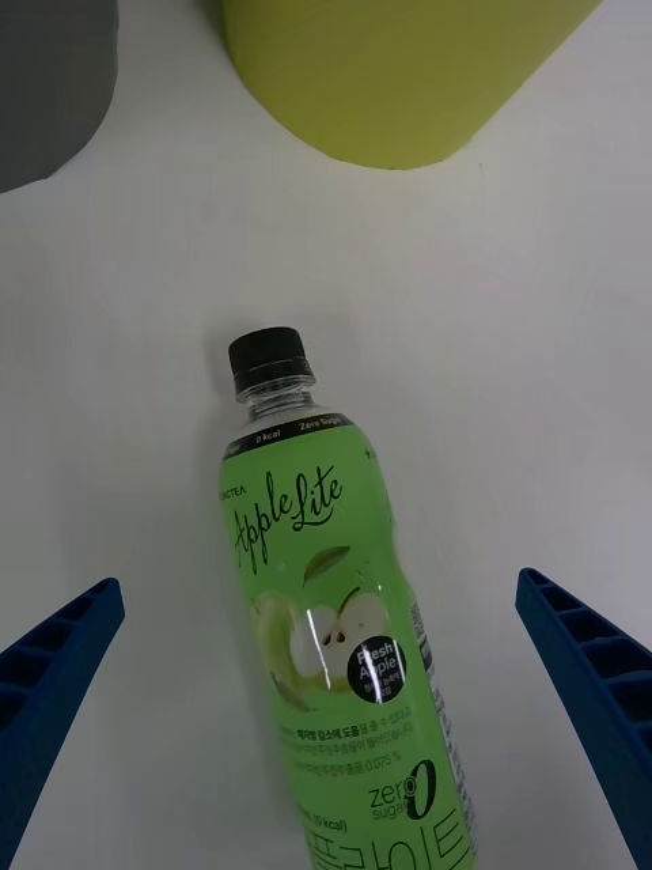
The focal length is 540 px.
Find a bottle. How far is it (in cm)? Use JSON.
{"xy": [334, 600], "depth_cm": 17.7}
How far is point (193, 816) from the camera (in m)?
0.207
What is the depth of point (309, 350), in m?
0.255
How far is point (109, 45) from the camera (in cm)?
21.8
